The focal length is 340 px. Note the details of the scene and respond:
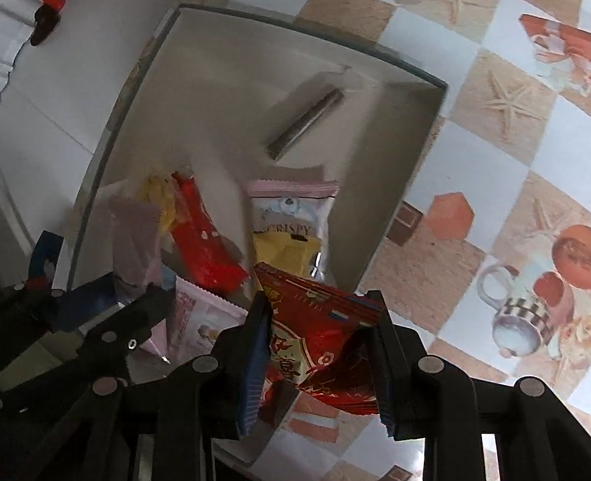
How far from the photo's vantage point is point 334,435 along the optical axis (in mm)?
231

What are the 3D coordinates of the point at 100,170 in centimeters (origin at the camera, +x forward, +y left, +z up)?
(25.0, 16.9, 5.6)

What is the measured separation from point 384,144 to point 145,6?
3.998 feet

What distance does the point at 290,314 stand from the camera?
105mm

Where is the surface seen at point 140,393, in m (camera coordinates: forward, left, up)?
(0.072, 0.039, -0.039)

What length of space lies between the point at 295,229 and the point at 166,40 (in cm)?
18.9

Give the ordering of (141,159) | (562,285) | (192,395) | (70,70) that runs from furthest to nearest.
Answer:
(70,70)
(141,159)
(562,285)
(192,395)

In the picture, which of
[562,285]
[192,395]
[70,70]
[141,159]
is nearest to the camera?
[192,395]

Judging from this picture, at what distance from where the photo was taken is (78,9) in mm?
1065

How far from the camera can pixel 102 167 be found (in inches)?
9.86

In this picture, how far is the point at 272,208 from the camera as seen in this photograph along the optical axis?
0.211 metres

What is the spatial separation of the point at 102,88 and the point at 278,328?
49.78 inches

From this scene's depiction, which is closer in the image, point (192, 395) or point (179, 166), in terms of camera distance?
point (192, 395)

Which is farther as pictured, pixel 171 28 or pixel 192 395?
pixel 171 28

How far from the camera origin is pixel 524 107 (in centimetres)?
17.7

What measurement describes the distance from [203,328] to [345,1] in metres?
0.262

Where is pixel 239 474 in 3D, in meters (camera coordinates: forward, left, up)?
(0.257, 0.055, -0.221)

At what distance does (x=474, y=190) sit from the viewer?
0.193 meters

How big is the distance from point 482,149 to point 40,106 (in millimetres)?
1737

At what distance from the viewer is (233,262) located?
0.229 metres

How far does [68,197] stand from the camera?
42.18 inches

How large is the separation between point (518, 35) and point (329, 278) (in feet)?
0.740

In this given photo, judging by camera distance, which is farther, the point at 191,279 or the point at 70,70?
the point at 70,70
